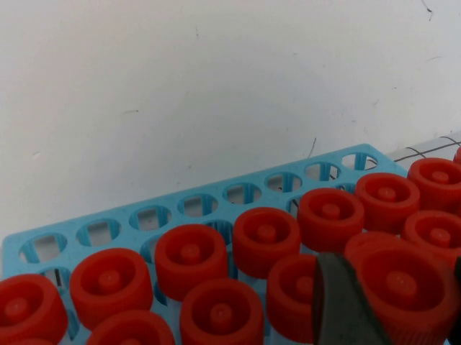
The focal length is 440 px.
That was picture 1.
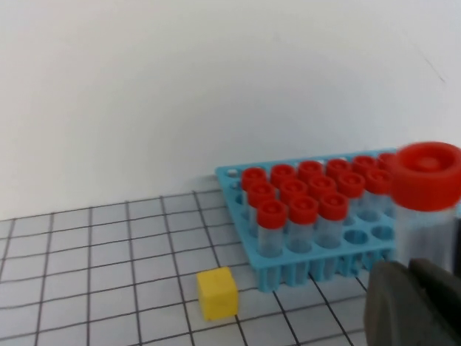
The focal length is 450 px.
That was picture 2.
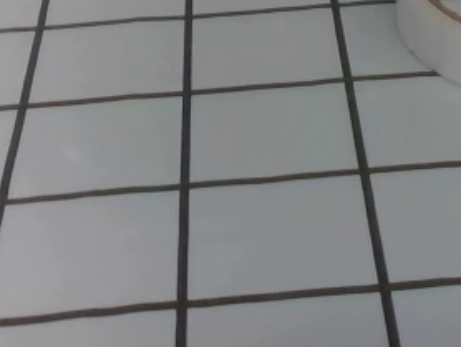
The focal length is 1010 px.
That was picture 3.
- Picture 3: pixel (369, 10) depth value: 338mm
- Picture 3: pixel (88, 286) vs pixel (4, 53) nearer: pixel (88, 286)
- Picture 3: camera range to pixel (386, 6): 339mm
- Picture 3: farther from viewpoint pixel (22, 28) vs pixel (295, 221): pixel (22, 28)
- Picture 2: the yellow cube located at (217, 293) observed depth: 459mm
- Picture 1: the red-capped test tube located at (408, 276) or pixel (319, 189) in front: the red-capped test tube located at (408, 276)
